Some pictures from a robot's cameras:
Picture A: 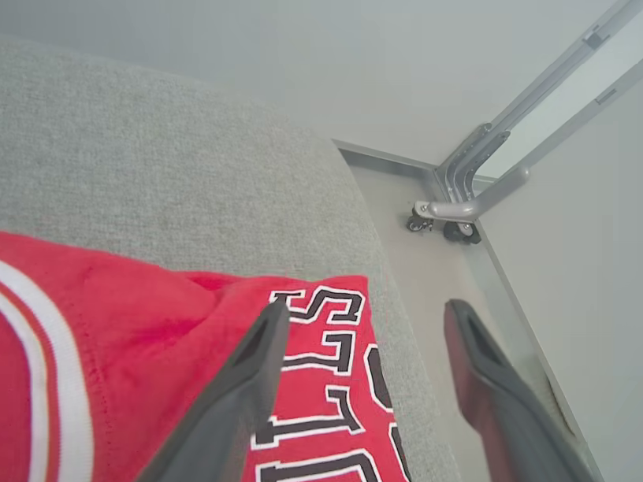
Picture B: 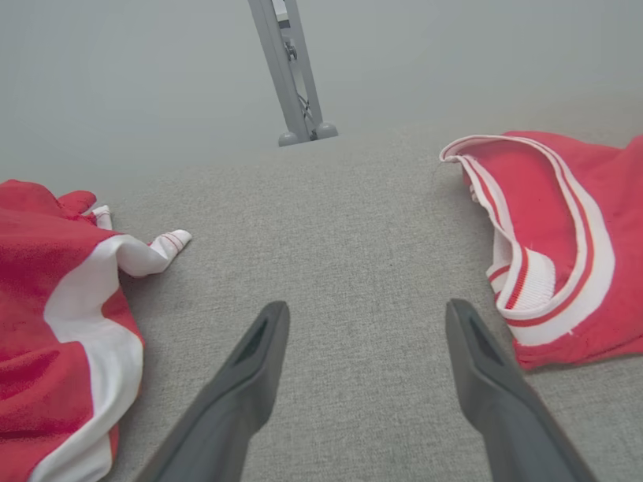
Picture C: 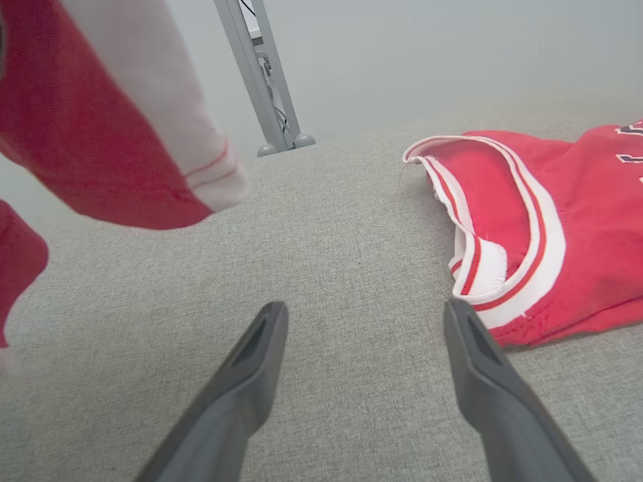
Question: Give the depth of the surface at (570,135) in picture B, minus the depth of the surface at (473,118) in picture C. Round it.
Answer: -8 cm.

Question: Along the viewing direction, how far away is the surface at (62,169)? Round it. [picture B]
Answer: 80 cm.

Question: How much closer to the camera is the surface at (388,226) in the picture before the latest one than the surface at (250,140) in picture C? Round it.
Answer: 52 cm.

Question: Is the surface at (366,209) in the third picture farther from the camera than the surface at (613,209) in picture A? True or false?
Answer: False.

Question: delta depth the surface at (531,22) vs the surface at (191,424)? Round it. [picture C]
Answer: 60 cm.

